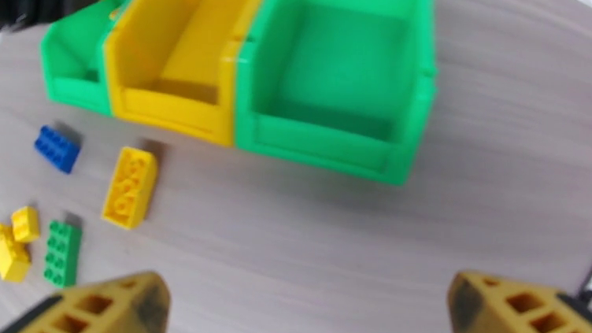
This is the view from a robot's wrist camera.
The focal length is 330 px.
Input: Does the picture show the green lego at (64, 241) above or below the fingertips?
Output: above
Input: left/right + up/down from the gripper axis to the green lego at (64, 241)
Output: 22.8 centimeters to the left and 10.2 centimeters down
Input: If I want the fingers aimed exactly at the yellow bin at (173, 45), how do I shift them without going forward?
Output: 14.1 centimeters to the left and 2.5 centimeters up
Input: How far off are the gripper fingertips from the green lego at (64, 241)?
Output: 26.6 centimeters
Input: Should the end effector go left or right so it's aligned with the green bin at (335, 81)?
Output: right
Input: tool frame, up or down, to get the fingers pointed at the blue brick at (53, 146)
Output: down
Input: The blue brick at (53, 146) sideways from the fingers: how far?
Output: 26.7 centimeters to the left
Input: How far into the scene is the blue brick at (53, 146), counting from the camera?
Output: 25.4 centimeters
